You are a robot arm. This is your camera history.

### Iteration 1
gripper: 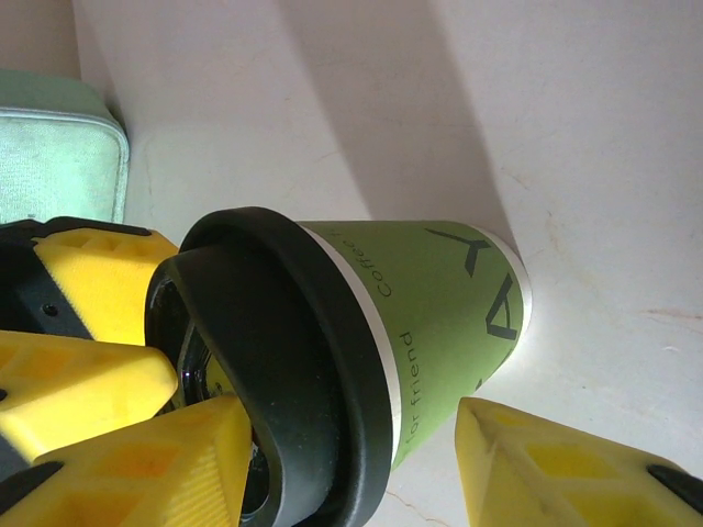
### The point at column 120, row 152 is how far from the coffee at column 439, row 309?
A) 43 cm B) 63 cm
A

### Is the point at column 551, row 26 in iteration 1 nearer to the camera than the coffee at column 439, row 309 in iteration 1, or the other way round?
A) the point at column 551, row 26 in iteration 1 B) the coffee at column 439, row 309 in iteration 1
B

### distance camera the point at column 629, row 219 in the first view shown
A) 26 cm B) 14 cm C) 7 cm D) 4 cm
B


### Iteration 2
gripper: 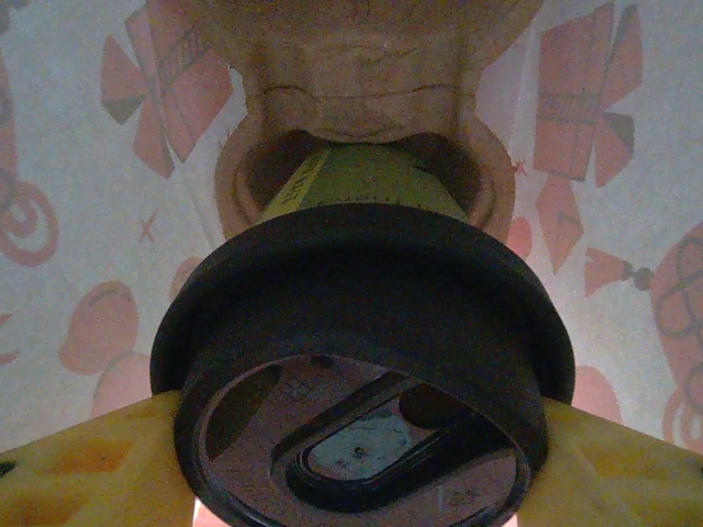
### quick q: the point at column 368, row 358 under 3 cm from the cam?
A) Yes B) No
B

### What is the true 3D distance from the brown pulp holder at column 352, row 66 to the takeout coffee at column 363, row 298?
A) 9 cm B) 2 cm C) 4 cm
A

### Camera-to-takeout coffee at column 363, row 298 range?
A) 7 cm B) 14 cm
A

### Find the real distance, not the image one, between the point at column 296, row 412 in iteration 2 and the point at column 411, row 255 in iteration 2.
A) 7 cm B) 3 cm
B

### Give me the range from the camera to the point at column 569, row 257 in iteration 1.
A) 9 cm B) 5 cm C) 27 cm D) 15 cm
D


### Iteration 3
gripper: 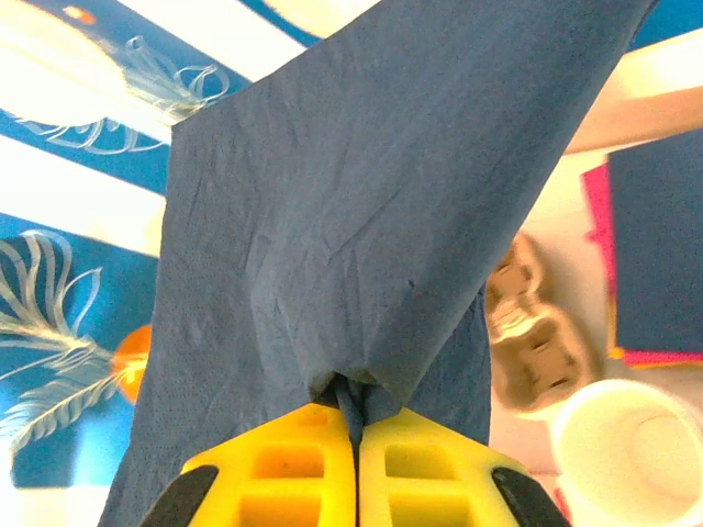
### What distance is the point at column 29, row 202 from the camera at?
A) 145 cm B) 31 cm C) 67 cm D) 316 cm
C

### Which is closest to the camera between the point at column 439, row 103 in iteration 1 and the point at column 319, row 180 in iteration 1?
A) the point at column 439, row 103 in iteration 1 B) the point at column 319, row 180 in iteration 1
A

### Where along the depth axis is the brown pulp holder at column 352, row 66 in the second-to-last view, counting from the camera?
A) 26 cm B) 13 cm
B

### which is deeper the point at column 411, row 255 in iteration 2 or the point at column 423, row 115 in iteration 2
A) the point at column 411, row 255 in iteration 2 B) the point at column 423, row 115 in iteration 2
B

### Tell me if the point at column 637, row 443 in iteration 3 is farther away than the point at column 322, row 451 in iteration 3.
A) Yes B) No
A

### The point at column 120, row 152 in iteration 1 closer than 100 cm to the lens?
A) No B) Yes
B

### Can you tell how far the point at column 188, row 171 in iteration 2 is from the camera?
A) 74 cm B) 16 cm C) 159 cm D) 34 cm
B

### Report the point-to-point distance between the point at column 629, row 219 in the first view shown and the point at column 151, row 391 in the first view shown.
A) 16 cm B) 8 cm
A

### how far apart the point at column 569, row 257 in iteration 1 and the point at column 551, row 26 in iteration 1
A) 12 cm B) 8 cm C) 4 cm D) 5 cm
B

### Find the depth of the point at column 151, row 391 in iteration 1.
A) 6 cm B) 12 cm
B

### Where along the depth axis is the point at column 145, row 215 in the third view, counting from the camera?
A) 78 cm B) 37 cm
A

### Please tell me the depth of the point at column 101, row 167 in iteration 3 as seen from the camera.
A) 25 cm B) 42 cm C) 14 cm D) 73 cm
D

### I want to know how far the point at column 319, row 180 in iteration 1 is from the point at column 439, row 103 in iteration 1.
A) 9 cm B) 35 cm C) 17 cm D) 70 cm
A

